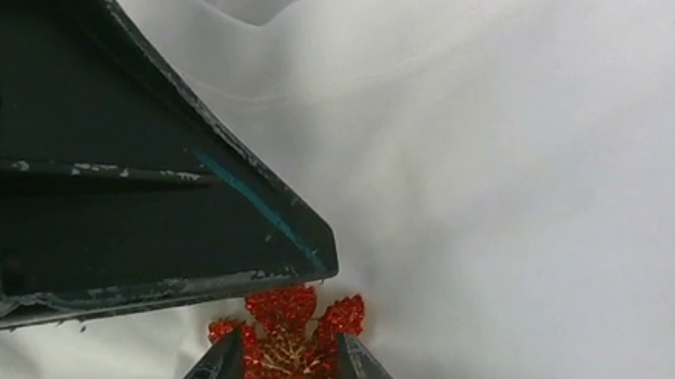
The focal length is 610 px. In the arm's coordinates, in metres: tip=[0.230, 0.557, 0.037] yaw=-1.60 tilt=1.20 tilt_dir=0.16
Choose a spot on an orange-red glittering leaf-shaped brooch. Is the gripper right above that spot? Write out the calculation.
Orange-red glittering leaf-shaped brooch: pixel (292, 356)
Going straight down, the gripper lands at: (318, 357)
Error right in the picture ≈ -0.008 m
Error up in the picture ≈ 0.001 m
Picture right, in the arm's axes = (cos(yaw), sin(yaw)) = (cos(-1.60), sin(-1.60)) = (-0.029, -1.000)
Picture up, in the arm's axes = (-sin(yaw), cos(yaw)) = (1.000, -0.029)
Move = error right × picture right + error up × picture up = -0.008 × (-0.029, -1.000) + 0.001 × (1.000, -0.029) = (0.001, 0.008) m
New position = tip + move = (0.230, 0.557) + (0.001, 0.008) = (0.231, 0.565) m
Distance to move = √(0.001² + 0.008²) = 0.008 m
Lined up (within 0.02 m)? 0.008 < 0.02, so yes
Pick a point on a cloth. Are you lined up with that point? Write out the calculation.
Cloth: pixel (524, 94)
Going straight down, the gripper lands at: (318, 357)
Error right in the picture ≈ 0.060 m
Error up in the picture ≈ 0.064 m
Picture right, in the arm's axes = (cos(yaw), sin(yaw)) = (cos(-1.60), sin(-1.60)) = (-0.029, -1.000)
Picture up, in the arm's axes = (-sin(yaw), cos(yaw)) = (1.000, -0.029)
Move = error right × picture right + error up × picture up = 0.060 × (-0.029, -1.000) + 0.064 × (1.000, -0.029) = (0.062, -0.062) m
New position = tip + move = (0.230, 0.557) + (0.062, -0.062) = (0.292, 0.495) m
Distance to move = √(0.062² + (-0.062)²) = 0.088 m
Lined up (within 0.02 m)? 0.088 ≥ 0.02, so no
